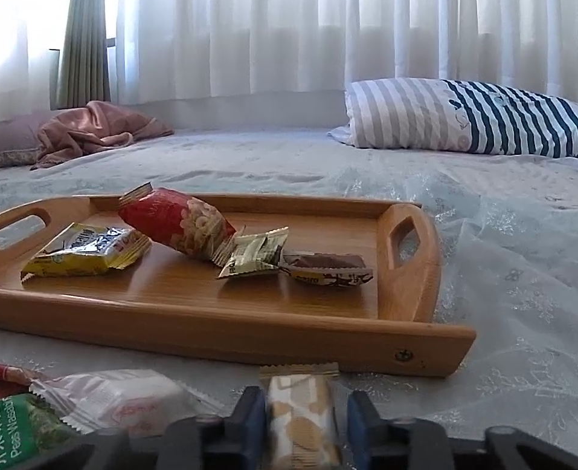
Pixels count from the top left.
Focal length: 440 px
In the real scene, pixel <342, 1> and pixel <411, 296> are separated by 5.2 ft, point to point.
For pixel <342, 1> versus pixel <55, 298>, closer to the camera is pixel <55, 298>.
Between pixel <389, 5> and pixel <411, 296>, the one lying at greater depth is pixel <389, 5>.
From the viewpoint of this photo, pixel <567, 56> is 4.6 ft away.
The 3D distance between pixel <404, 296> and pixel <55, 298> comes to 0.6 ft.
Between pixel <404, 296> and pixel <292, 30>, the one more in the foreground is pixel <404, 296>.
